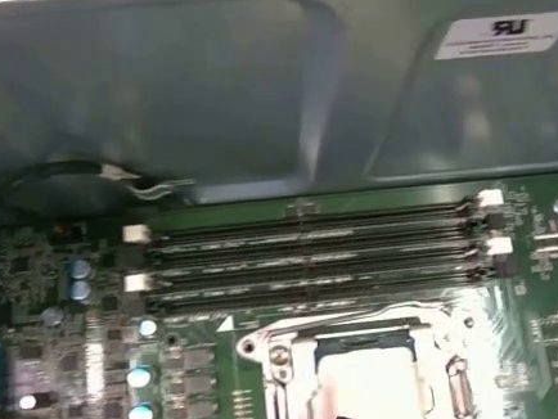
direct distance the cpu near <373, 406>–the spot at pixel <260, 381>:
4.8 centimetres
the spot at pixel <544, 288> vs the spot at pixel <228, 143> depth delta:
4.0 centimetres
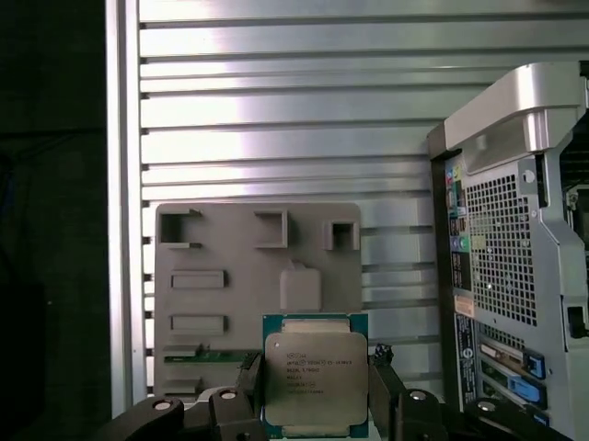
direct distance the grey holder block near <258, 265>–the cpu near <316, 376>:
24.1 centimetres
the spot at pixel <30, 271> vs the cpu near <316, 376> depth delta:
106.7 centimetres
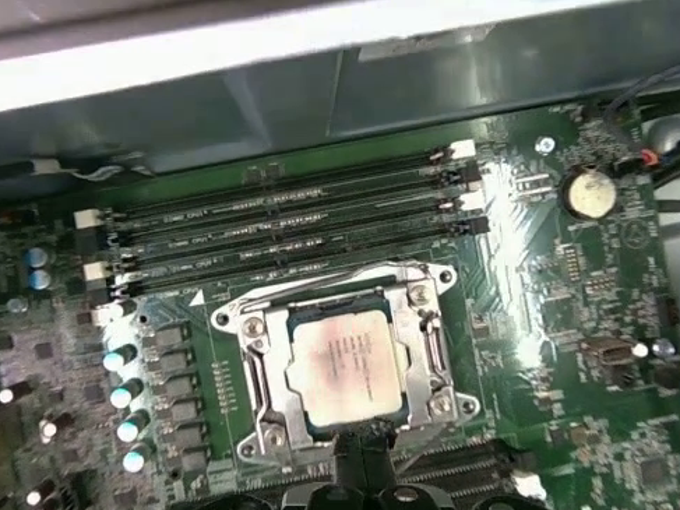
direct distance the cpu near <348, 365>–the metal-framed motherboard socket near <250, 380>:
4.0 centimetres
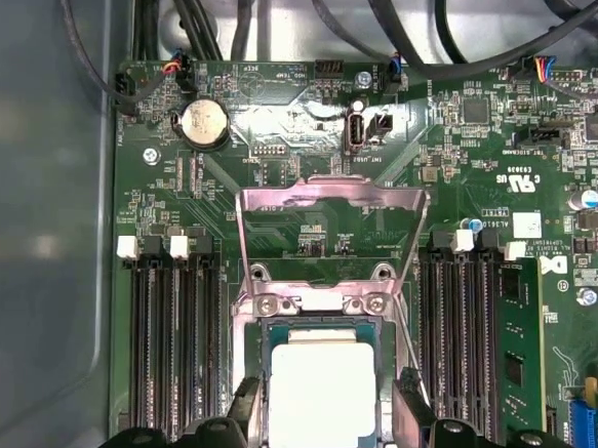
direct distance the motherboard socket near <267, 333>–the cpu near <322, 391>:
3.3 centimetres
